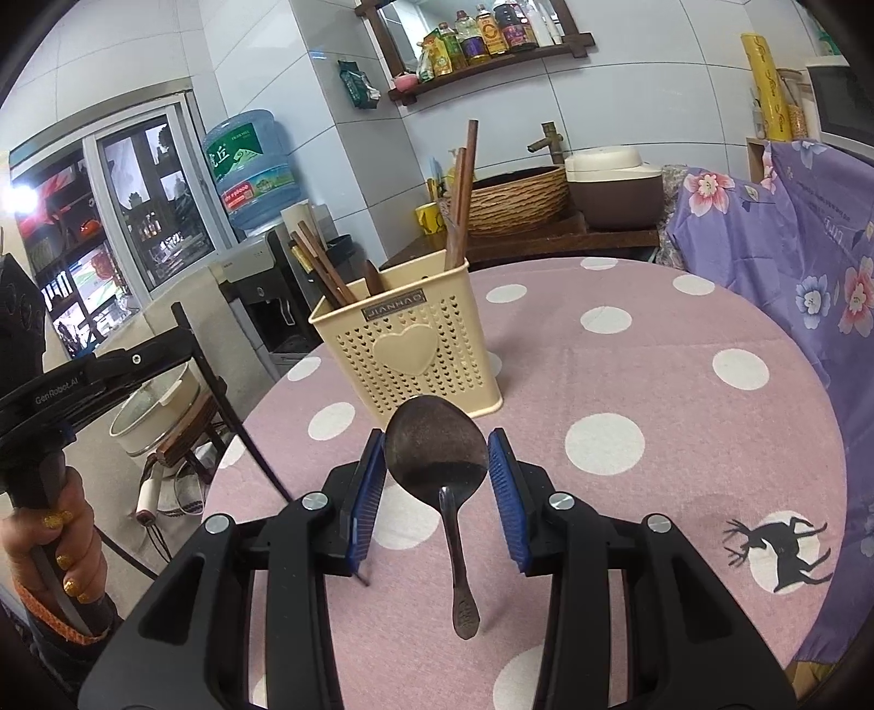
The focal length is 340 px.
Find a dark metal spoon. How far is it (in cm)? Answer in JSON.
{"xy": [435, 449], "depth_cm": 11.4}
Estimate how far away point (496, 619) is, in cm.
16.5
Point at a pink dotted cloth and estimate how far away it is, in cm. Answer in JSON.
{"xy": [717, 425], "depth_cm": 21.3}
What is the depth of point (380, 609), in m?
0.191
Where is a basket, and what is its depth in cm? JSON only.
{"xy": [408, 341], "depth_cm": 28.6}
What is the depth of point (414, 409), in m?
0.124
